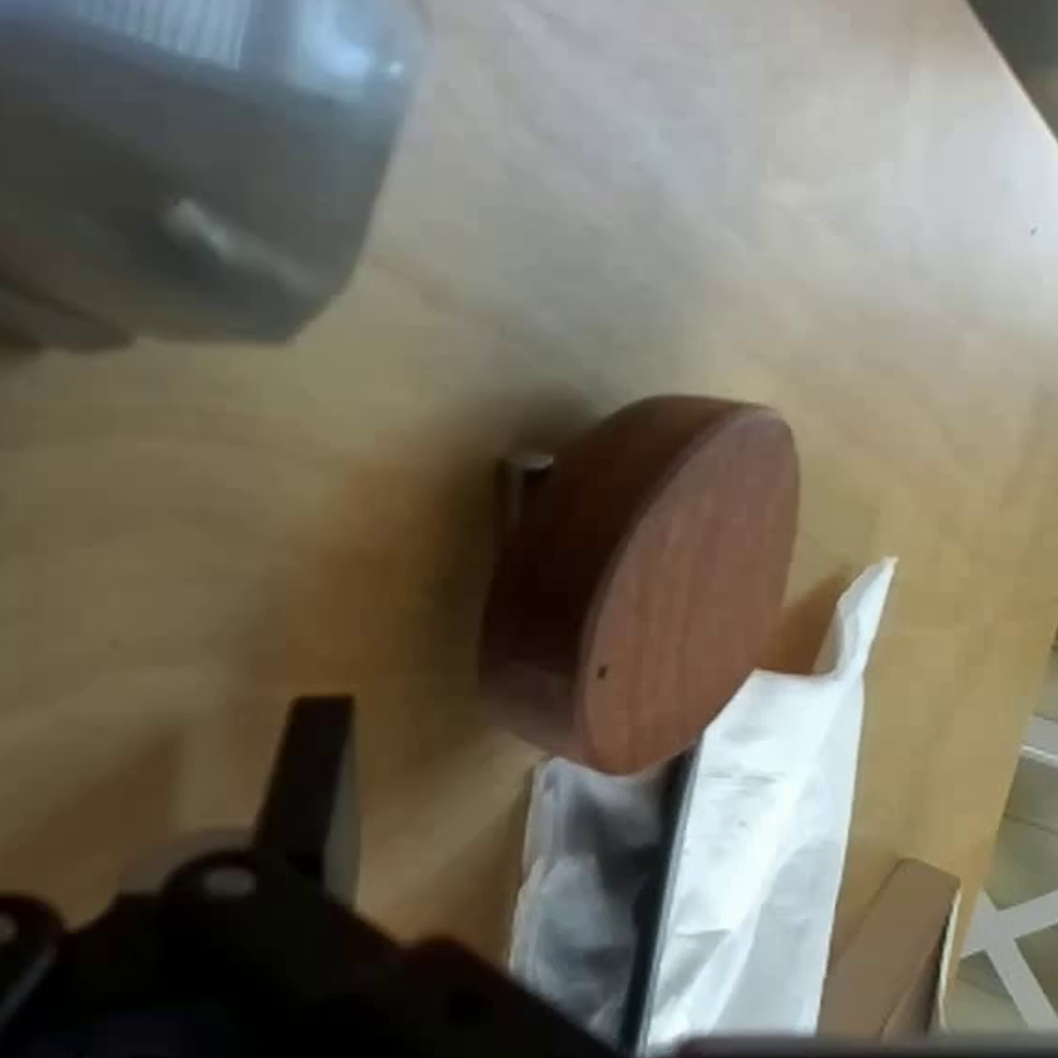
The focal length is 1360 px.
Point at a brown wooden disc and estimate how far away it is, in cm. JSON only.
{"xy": [650, 541], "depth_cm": 18.4}
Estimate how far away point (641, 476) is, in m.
0.188
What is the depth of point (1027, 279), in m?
0.403
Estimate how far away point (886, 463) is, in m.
0.341
